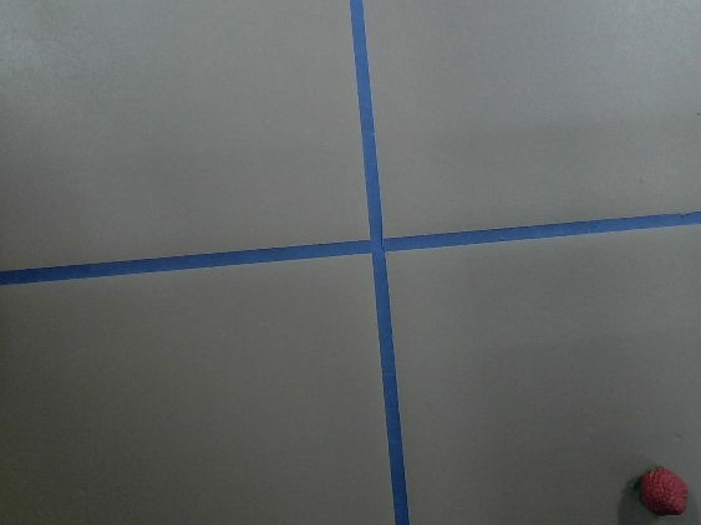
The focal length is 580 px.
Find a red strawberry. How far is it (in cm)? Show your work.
Location: (663, 490)
Endpoints: (639, 491), (686, 491)
Apparent size = 686 - 639 = 47 px
Real size ~ 3.0 cm
Distance = focal length * real size / apparent size = 580 * 3.0 / 47 = 37.0 cm
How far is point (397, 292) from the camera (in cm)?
42.5
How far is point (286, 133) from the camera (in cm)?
43.5
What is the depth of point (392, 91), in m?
0.442
